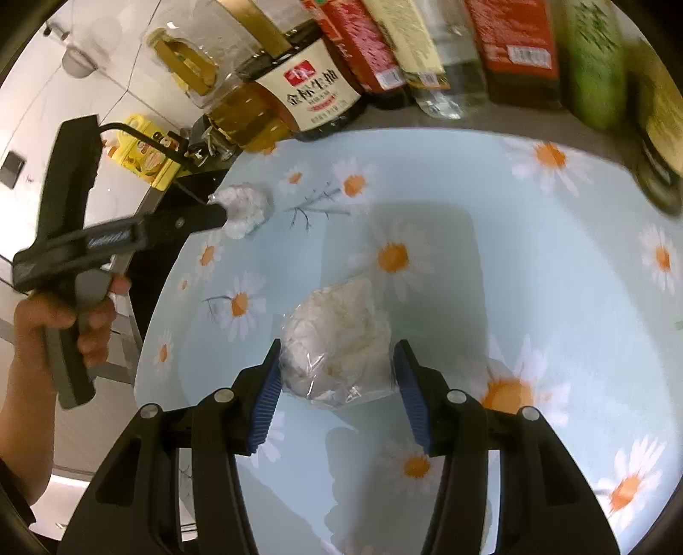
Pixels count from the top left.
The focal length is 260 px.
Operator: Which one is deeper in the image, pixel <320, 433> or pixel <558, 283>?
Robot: pixel <320, 433>
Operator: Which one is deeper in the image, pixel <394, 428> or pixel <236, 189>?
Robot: pixel <236, 189>
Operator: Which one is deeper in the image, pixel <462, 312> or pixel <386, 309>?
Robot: pixel <386, 309>
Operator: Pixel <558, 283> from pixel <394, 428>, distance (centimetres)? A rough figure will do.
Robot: 11
